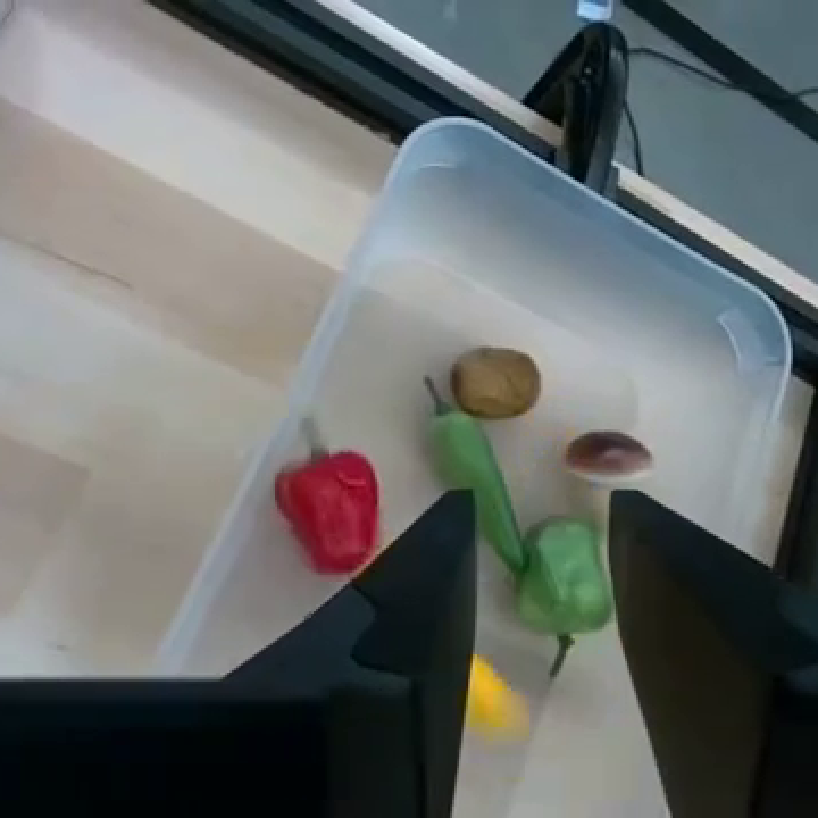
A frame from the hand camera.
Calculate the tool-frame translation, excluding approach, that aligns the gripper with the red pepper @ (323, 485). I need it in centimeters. left: 5.7 and down: 3.8
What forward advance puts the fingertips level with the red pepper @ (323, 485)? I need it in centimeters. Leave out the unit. 8.9
